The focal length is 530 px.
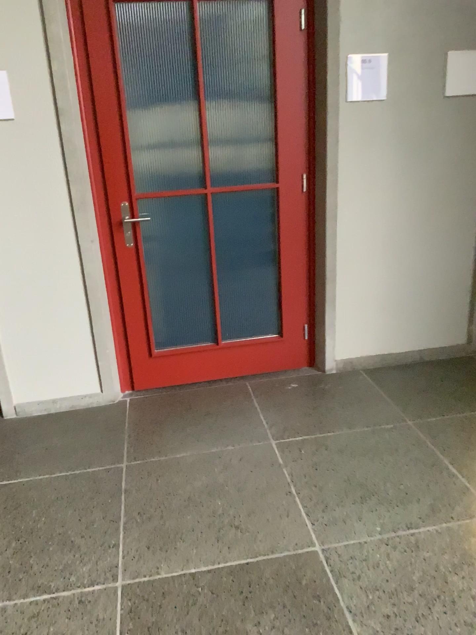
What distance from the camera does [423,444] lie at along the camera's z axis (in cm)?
240

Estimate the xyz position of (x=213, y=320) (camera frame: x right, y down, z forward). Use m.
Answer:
(-0.14, 0.05, 3.00)

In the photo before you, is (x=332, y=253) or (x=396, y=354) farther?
(x=396, y=354)

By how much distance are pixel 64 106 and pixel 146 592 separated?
210 cm

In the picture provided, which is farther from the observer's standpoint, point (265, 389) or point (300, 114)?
point (265, 389)

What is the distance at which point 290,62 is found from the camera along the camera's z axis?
264 cm

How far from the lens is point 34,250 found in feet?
8.66

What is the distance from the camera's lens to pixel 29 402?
9.42ft

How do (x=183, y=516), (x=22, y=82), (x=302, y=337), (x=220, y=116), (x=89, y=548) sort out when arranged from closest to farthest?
(x=89, y=548) < (x=183, y=516) < (x=22, y=82) < (x=220, y=116) < (x=302, y=337)

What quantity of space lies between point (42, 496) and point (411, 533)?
1.47 metres

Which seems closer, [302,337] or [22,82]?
[22,82]

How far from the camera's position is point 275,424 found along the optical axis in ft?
8.66

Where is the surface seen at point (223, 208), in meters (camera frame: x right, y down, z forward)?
(-0.07, -0.55, 2.82)

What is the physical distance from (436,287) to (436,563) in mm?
1768

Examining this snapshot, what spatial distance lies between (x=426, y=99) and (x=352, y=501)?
2.06m

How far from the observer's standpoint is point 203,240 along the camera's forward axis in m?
2.85

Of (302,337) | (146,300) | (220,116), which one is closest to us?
(220,116)

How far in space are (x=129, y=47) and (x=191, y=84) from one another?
936mm

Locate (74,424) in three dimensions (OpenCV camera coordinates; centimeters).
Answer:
(-84, 59, 273)

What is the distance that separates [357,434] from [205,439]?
724 mm

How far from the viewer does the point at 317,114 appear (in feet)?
8.77

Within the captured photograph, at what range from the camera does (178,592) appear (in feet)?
5.59

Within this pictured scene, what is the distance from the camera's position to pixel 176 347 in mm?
3018
